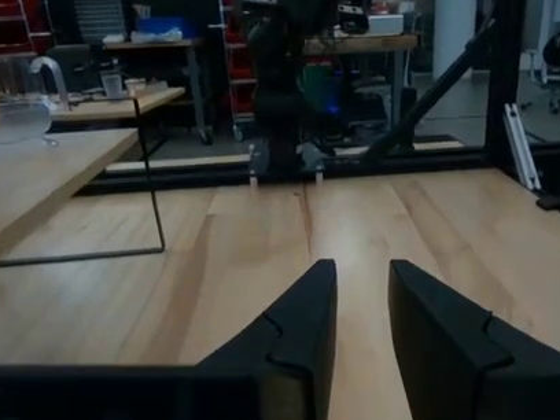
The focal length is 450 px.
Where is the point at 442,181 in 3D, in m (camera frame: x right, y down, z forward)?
(0.265, -0.046, 0.698)

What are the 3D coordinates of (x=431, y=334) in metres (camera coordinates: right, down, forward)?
(0.026, 0.021, 0.074)

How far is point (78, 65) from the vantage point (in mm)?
2582

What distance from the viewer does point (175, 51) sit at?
441.4 centimetres

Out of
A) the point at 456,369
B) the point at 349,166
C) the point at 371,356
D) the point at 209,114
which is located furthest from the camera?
the point at 209,114

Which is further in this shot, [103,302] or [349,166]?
[349,166]

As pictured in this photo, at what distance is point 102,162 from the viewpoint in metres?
0.409

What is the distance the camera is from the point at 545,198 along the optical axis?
58.8 cm

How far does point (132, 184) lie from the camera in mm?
775

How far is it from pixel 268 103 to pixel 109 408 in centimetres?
67.2

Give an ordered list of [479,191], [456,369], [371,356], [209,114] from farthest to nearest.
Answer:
[209,114] → [479,191] → [371,356] → [456,369]

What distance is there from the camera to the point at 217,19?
4.480 m

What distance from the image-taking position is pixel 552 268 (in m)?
0.435

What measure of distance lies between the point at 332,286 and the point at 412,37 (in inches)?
102.21

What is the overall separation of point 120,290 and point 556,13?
18.667ft

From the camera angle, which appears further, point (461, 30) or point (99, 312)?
point (461, 30)

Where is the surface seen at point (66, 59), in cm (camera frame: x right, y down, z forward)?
(-128.2, -91.4, 284.4)

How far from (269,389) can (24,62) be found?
0.453m

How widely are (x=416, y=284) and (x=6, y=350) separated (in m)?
0.419

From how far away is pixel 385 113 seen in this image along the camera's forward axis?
3.105m

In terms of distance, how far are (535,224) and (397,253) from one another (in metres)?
0.198

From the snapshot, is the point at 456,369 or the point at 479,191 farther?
the point at 479,191

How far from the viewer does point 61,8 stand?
4.484 meters
